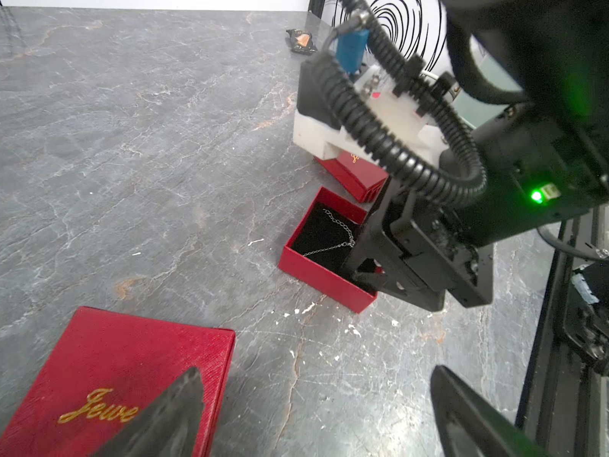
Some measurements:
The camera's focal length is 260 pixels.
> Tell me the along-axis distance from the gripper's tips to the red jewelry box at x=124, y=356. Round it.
0.03 meters
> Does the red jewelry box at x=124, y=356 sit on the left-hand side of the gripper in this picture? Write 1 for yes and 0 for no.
1
